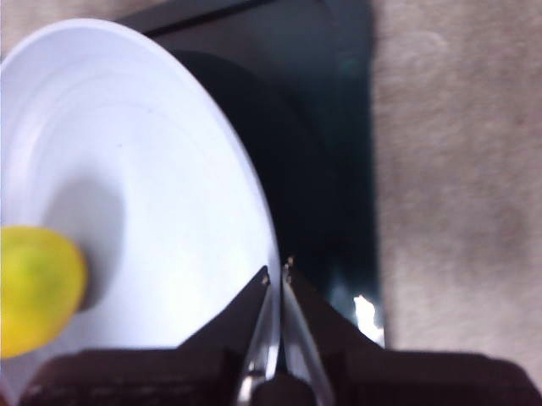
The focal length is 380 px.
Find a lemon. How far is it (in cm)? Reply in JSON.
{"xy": [34, 288], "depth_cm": 15.6}
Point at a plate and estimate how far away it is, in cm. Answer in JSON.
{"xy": [153, 169], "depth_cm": 17.0}
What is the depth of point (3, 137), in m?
0.187
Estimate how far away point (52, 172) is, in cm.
19.3
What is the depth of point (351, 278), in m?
0.143
